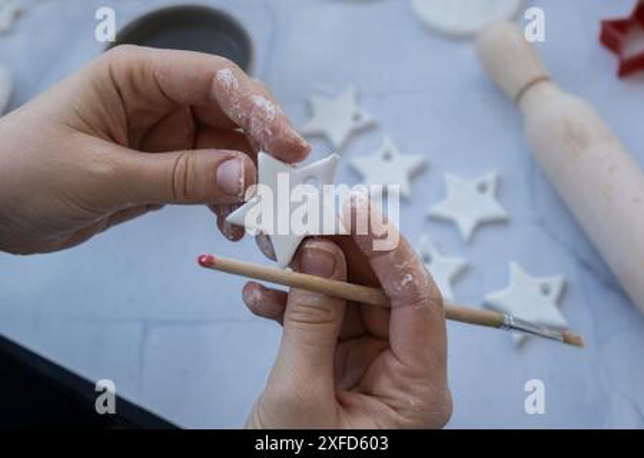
1. Does a 6 centimetres opening suffice to grasp the clay star cutout at pixel [286, 201] across its width? (Y/N)
Y.
2. From end to end, how long is the paintbrush metal ferrule at pixel [530, 328]? Tell me briefly.
Best guess, 2.8 centimetres.
3. Grasp planning: width of the wooden paintbrush at pixel [382, 298]? Tell me briefly.
Around 0.6 centimetres across.
4. The wooden paintbrush at pixel [382, 298] — how long is it? Tell me briefly.
around 16.6 centimetres
5. How long would a straight line from the wooden paintbrush at pixel [382, 298] to the paintbrush metal ferrule at pixel [530, 328] be? Tell me briefly.
Just about 8.0 centimetres.
